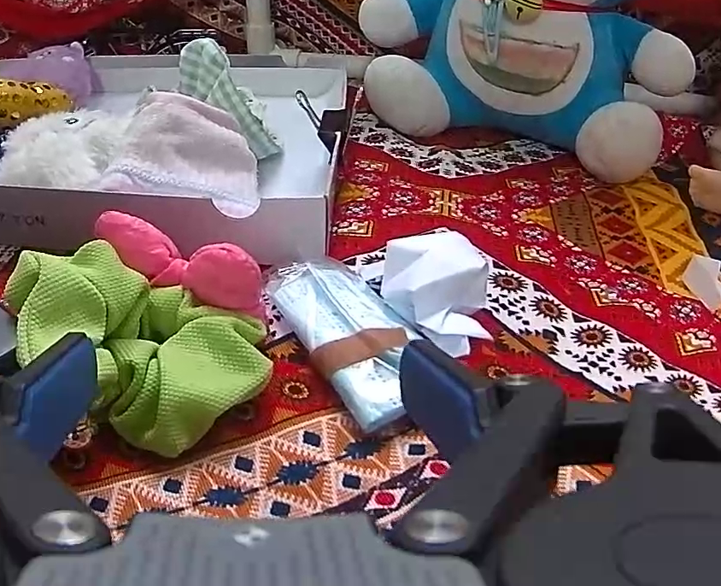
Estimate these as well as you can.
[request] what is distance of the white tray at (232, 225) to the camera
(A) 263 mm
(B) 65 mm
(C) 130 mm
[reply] A
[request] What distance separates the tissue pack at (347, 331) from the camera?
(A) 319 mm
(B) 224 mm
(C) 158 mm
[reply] B
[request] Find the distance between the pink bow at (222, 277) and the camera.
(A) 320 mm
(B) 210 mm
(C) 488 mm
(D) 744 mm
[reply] B
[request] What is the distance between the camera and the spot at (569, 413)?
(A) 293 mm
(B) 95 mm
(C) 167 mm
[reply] B
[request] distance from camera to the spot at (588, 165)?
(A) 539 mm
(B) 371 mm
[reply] B
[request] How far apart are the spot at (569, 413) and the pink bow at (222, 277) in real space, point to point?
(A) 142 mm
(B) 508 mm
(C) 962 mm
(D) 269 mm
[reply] A
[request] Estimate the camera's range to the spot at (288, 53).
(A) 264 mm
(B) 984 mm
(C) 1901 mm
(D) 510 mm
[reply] D
